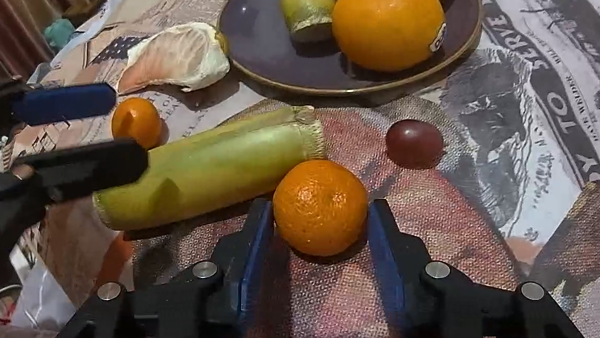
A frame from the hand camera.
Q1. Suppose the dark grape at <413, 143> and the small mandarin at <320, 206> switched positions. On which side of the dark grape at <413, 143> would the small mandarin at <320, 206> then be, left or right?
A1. right

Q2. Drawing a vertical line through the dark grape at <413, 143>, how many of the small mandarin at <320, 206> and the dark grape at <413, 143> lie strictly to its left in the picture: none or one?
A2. one

